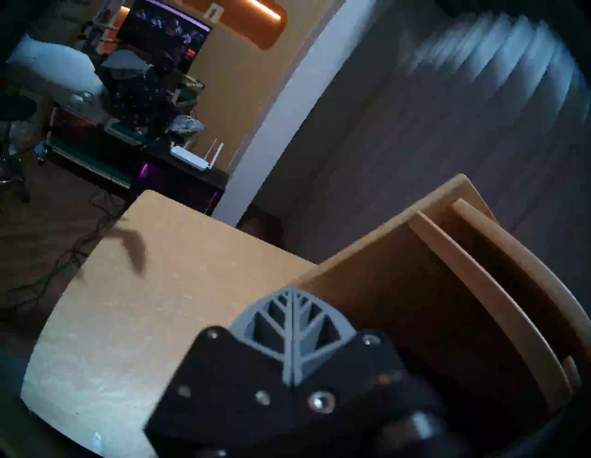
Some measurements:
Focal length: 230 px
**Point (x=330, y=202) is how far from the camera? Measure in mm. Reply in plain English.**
Point (x=330, y=202) sits 1927 mm from the camera.

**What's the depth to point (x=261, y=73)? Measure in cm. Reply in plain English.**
The range from the camera to point (x=261, y=73) is 168.1 cm.

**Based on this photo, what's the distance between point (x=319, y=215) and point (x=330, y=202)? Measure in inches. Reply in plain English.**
Taking depth into account, point (x=319, y=215) and point (x=330, y=202) are 5.9 in apart.

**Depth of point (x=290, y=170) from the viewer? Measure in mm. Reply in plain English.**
Point (x=290, y=170) has a depth from the camera of 2478 mm.

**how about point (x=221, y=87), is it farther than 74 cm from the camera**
yes

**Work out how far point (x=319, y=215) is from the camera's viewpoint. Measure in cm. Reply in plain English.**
Measured from the camera, point (x=319, y=215) is 198.8 cm away.

